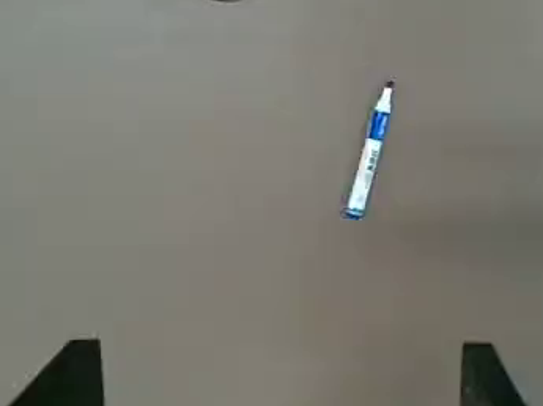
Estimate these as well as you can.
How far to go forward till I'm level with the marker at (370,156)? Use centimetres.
That'd be 43.4 centimetres.

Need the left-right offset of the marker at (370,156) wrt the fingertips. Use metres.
For the marker at (370,156): 0.052 metres to the right.

